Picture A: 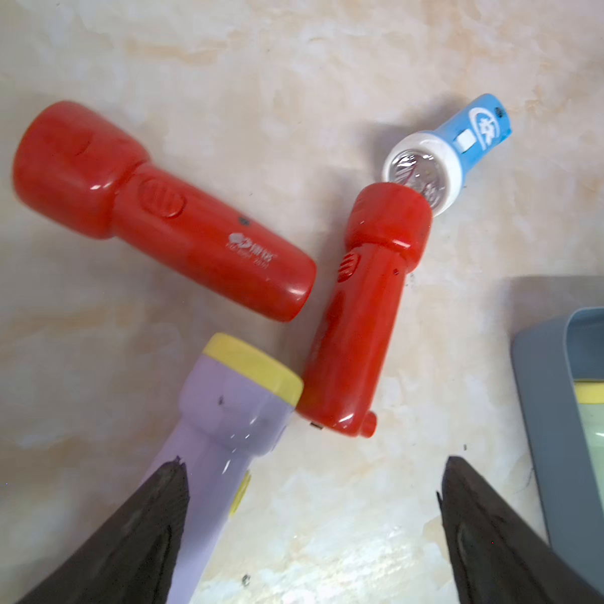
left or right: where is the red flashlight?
left

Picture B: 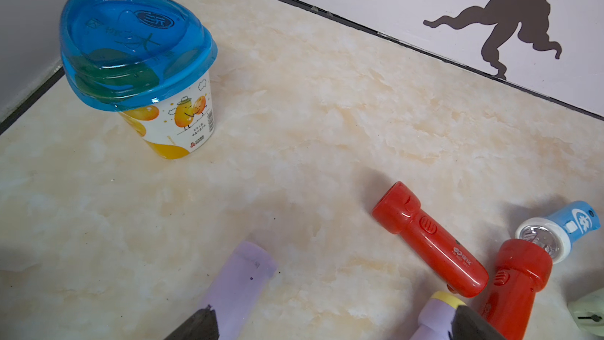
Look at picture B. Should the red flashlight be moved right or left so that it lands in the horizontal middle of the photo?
left

